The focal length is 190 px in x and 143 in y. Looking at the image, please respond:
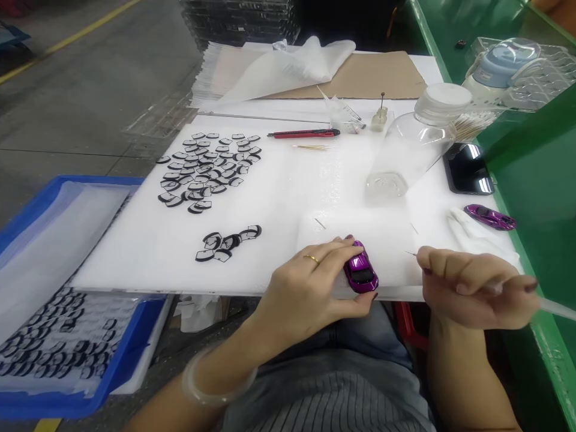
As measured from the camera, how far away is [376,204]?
0.282 meters

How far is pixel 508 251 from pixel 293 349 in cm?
39.7

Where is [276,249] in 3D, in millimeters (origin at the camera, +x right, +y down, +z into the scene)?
(-12, 61, 272)

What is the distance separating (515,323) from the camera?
0.100 meters

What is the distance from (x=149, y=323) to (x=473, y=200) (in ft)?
2.300

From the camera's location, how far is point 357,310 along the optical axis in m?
0.166

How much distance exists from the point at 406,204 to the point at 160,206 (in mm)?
376

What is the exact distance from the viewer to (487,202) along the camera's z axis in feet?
0.828

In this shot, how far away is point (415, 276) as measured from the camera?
194mm

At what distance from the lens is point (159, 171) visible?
0.376m

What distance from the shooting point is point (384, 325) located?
13.41 inches

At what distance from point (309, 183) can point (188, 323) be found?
2.694 feet

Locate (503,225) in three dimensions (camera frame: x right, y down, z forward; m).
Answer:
(0.324, 0.020, 0.220)

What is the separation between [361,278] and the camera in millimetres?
187

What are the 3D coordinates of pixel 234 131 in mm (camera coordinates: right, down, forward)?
(-96, -215, 403)

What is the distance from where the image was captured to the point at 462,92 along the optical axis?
0.406 ft
